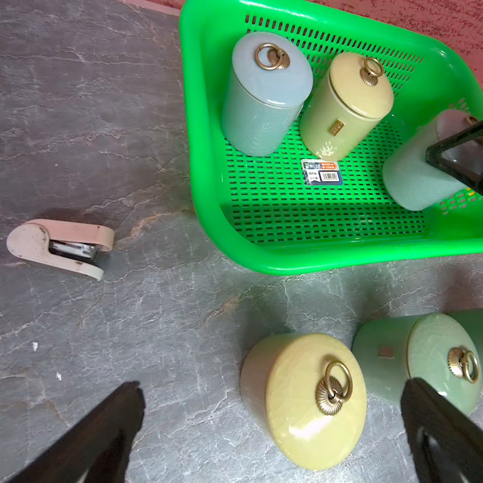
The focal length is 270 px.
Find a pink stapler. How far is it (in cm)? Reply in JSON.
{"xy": [64, 245], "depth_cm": 22.0}
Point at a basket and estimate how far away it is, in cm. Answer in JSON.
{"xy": [287, 227], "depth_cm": 31.2}
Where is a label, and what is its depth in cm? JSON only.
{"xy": [322, 172], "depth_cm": 35.1}
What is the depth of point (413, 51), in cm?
34.8
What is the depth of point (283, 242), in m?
0.305
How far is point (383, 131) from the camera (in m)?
0.413
